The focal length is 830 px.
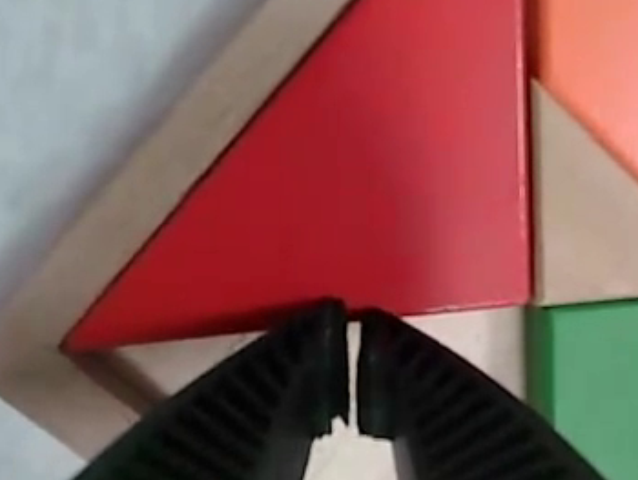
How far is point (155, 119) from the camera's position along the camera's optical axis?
12.3cm

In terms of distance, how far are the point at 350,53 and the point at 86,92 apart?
3.9cm

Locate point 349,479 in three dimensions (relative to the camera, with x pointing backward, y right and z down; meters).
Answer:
(-0.133, 0.005, 0.038)

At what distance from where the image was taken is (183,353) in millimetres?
127

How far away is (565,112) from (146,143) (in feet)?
0.20

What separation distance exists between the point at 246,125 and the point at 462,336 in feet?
0.16

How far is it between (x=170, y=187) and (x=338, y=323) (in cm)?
3.1

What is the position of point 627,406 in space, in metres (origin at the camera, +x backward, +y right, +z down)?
(-0.129, 0.048, 0.026)

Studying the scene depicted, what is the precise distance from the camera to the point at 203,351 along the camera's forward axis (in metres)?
0.13

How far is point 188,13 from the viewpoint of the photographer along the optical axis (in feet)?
0.40

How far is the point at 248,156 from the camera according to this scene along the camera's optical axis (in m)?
0.12

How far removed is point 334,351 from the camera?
11.5cm

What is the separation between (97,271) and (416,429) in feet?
0.17

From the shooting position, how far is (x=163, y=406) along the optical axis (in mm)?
103

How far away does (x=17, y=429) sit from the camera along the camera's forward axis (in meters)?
0.13

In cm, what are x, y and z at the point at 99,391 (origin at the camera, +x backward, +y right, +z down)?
(-12.2, -3.2, 2.2)

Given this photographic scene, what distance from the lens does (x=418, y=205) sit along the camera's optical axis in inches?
4.78

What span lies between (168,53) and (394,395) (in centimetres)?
5.9
